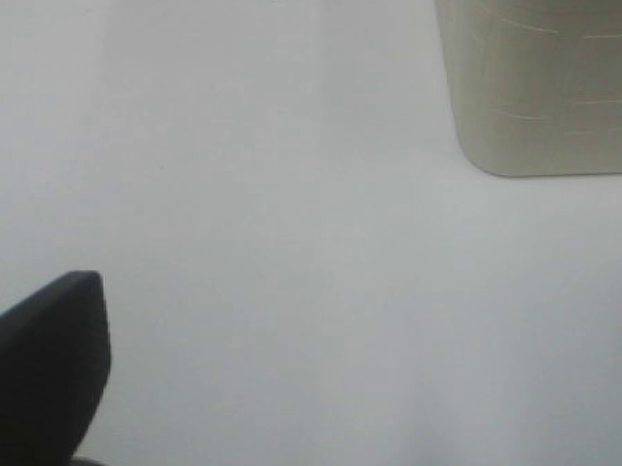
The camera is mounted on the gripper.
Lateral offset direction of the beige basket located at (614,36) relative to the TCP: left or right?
right
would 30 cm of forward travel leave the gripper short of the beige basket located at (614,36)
no
